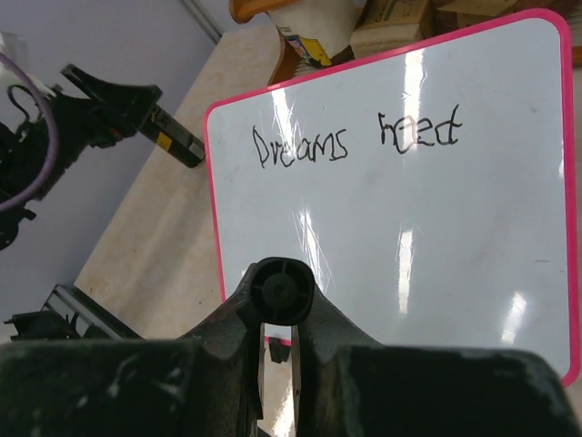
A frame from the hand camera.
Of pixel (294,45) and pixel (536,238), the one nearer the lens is pixel (536,238).
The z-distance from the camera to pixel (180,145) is 640 mm.
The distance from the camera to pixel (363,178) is 326 mm.
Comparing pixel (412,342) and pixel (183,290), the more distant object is pixel (183,290).
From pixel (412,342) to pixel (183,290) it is 368 mm.
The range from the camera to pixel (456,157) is 282 mm.
